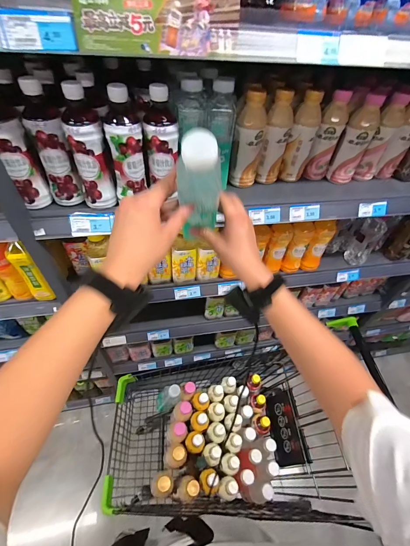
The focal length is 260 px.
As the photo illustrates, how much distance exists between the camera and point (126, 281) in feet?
0.954

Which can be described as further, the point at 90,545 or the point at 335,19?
the point at 90,545

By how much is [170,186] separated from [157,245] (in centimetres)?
8.1

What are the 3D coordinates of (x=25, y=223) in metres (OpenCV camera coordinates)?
(-0.356, -0.098, 0.512)

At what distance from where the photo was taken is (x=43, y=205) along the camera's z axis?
21.37 inches

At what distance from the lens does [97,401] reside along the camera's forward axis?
4.623 feet

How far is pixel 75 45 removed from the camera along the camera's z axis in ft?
1.087

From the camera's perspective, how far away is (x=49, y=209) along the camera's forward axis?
554 mm

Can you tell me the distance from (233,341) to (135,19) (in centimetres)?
111.5

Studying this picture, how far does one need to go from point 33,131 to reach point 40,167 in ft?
0.256

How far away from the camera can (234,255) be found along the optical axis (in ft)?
1.306

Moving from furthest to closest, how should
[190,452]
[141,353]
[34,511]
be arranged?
[34,511] → [141,353] → [190,452]

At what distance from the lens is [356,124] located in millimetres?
601

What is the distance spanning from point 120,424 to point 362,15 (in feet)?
3.792

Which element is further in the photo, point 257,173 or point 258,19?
point 257,173

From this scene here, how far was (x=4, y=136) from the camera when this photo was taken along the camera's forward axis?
0.433 m

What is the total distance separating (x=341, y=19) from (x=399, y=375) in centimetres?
216.3

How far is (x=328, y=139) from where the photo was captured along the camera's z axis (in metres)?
0.621

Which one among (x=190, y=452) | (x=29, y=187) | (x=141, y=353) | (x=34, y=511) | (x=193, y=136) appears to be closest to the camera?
(x=193, y=136)

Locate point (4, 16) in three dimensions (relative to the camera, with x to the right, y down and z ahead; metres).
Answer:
(-0.239, -0.305, 0.308)

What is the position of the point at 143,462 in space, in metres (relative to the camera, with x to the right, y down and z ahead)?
(-0.233, 0.714, 0.975)

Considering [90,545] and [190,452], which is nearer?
[190,452]

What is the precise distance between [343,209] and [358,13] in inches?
16.52
